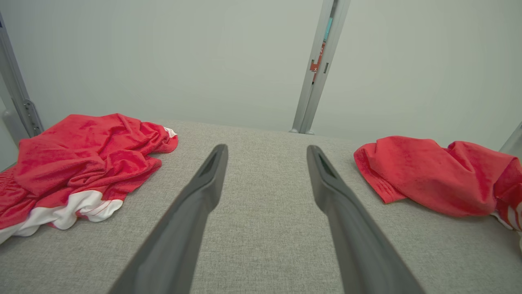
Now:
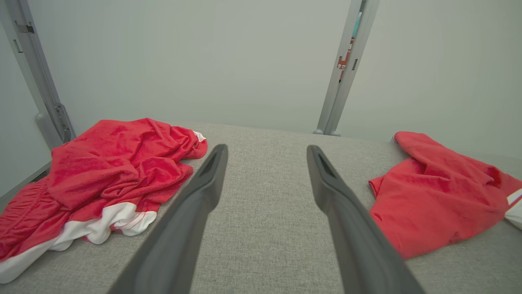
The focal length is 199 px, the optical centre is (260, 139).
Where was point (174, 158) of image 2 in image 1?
[143, 151]
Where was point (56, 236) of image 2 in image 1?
[21, 221]
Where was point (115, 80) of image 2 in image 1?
[89, 77]
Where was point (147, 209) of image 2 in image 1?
[113, 197]
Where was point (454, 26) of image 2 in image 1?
[414, 34]
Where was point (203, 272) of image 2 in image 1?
hidden
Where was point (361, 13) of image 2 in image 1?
[331, 18]
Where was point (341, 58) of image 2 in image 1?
[314, 61]
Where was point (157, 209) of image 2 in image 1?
[123, 198]
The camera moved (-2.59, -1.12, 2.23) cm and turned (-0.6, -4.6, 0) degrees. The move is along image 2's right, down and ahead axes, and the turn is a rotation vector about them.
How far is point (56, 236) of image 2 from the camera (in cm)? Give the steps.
Match in image 1: (21, 221)
Lens distortion: too large to triangulate
Depth by eye: about 16.6 cm
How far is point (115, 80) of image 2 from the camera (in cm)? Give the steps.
Match in image 1: (89, 77)
Lens distortion: small
Without the rotation = (89, 77) rotated by (0.6, 4.6, 0) degrees = (115, 79)
Disparity in y = 79 - 80 = -1 px, too small to triangulate
Depth by eye: about 66.9 cm
